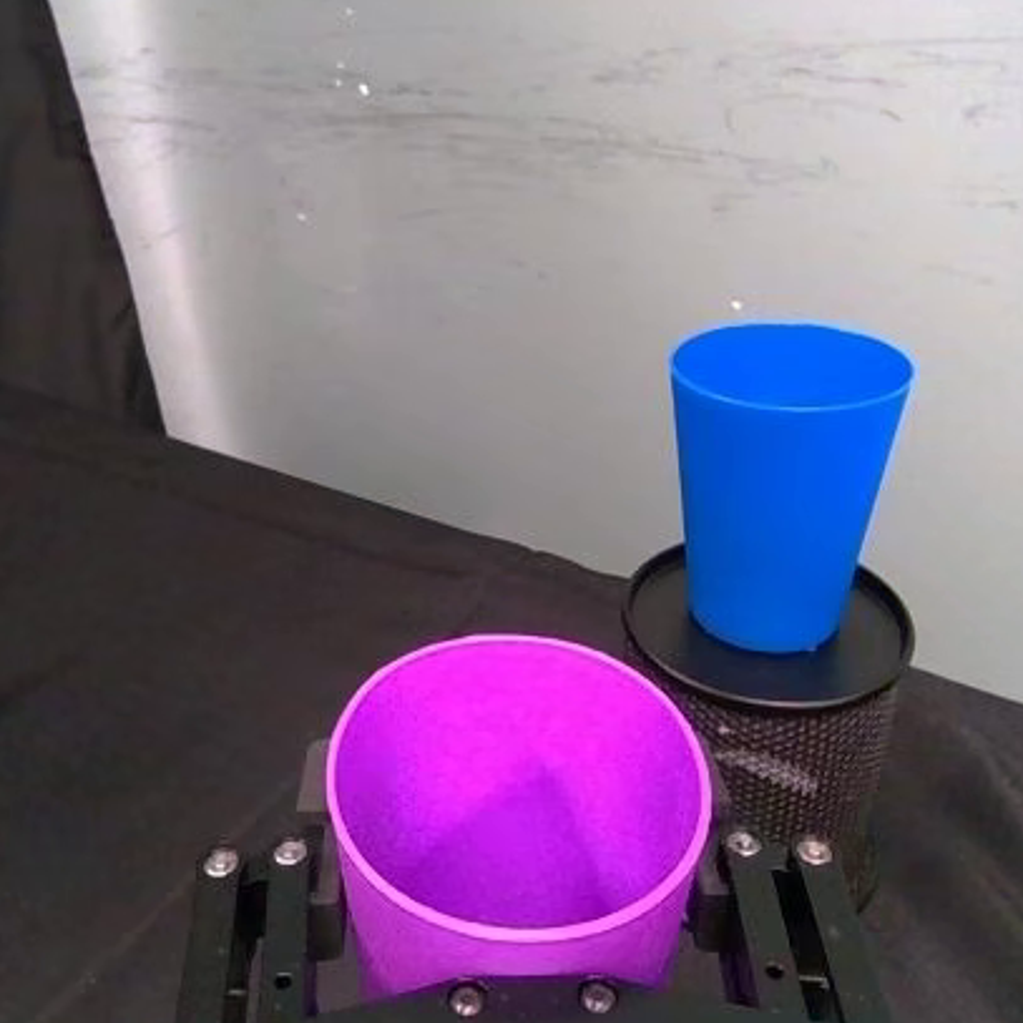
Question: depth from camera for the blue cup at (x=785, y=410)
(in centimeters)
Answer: 24.0 cm, roughly.

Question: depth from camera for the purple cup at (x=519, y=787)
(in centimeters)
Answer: 16.7 cm, roughly.

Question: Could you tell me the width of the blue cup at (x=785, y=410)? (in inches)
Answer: Looks like 2.0 in.

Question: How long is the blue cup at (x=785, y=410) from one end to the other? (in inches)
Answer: I'd guess 3.7 in.

